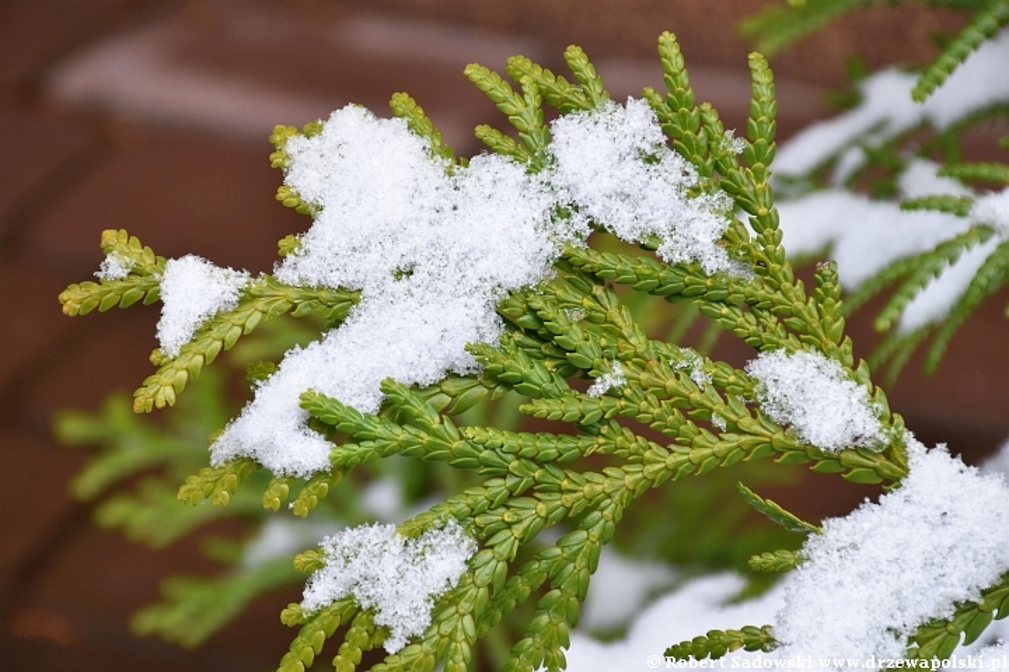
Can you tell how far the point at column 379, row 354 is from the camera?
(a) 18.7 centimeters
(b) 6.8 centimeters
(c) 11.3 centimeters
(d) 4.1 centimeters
a
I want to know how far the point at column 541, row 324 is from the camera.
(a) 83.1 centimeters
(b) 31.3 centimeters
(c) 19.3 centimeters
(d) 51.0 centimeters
c
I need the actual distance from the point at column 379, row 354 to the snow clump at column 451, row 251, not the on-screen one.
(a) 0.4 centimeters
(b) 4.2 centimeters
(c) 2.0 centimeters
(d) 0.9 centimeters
c
